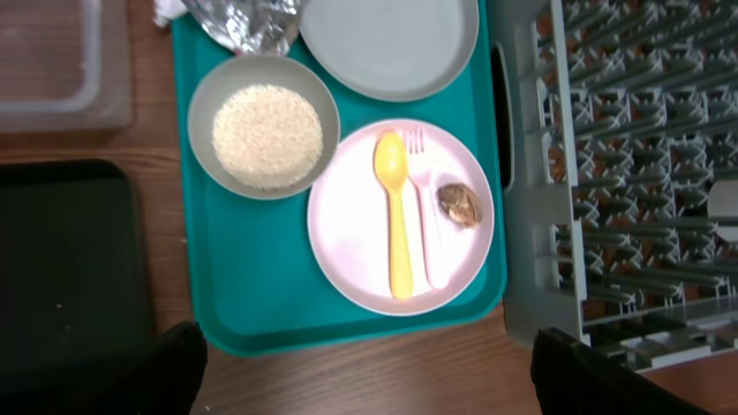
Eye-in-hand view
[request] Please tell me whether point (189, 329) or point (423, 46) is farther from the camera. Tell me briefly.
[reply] Point (423, 46), by depth.
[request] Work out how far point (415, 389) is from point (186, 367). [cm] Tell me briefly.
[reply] Straight line: 33.9 cm.
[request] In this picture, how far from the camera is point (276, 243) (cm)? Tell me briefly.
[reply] Depth: 34.8 cm.
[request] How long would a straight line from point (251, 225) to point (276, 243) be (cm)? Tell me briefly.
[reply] Somewhere around 2.8 cm.
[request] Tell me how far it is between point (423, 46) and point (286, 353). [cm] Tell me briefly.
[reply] Around 33.2 cm, point to point.
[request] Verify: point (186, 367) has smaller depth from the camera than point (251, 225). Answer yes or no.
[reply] Yes.
